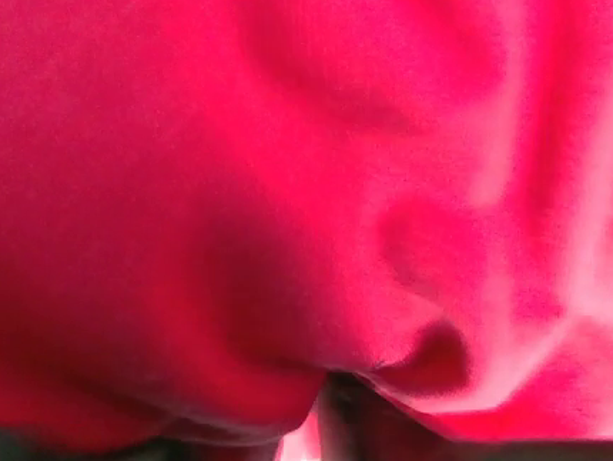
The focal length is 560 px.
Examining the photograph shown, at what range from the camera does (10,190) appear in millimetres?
57

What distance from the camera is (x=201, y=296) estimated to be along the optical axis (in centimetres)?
6.6

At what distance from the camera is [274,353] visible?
0.073m

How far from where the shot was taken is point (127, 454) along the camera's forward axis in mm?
69
